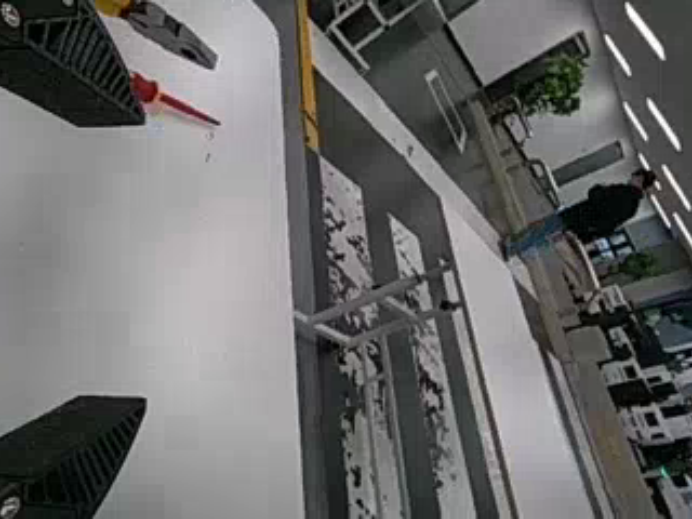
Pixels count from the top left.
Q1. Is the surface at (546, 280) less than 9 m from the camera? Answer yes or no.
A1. yes

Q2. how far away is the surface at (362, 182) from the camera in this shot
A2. 2.91 m

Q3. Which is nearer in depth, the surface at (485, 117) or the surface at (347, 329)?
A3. the surface at (347, 329)

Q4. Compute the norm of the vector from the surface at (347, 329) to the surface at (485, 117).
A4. 6.61 m

